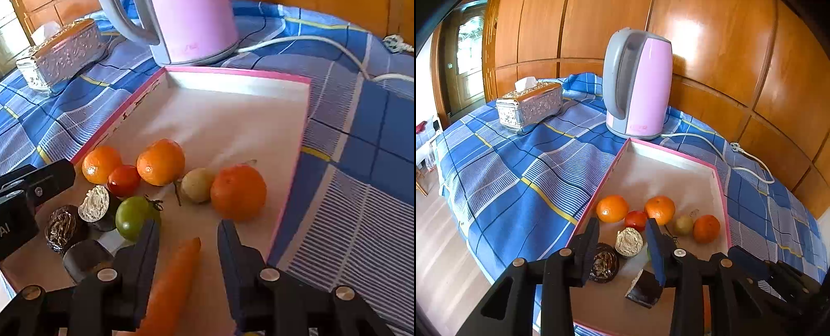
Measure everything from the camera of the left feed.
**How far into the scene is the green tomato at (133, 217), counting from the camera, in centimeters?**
16.8 centimeters.

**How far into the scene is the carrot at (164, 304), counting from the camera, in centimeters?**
12.8 centimeters.

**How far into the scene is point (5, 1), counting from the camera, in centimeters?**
229.6 centimeters.

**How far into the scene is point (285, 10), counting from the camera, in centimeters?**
38.4 centimeters.

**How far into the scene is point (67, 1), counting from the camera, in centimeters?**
71.4 centimeters.

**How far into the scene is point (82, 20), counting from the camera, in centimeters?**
42.9 centimeters.

